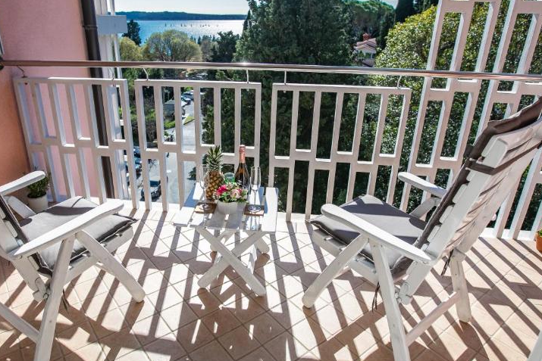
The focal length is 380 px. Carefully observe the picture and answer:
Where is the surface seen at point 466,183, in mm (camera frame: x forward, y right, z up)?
(1450, 699, -8)

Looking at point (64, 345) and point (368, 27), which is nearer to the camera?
point (64, 345)

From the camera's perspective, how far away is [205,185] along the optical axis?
2092 mm

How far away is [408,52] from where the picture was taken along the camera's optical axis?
1219 centimetres

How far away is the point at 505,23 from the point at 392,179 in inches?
47.0

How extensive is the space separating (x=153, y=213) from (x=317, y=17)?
9592mm

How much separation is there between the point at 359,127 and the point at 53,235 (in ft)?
6.40

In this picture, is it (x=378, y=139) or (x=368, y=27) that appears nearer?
(x=378, y=139)

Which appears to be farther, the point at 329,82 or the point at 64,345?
the point at 329,82

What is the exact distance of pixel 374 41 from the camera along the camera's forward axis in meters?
16.8

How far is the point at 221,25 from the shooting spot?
13450mm

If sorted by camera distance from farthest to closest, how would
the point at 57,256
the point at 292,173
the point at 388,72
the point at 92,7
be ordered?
the point at 92,7
the point at 292,173
the point at 388,72
the point at 57,256

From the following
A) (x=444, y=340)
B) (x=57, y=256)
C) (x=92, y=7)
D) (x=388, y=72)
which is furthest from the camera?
(x=92, y=7)

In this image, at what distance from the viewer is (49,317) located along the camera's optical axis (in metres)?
1.60

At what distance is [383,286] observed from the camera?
173 centimetres

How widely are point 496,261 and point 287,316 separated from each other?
60.5 inches

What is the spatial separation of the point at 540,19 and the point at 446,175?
9043 millimetres

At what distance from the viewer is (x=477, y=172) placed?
4.60 feet

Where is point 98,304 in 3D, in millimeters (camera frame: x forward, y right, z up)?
(2004, -939, -672)

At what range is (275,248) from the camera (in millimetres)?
2594

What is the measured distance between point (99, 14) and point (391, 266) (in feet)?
12.9

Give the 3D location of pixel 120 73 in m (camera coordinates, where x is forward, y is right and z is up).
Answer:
(3.66, -1.51, 1.07)

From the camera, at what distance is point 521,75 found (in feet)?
7.72
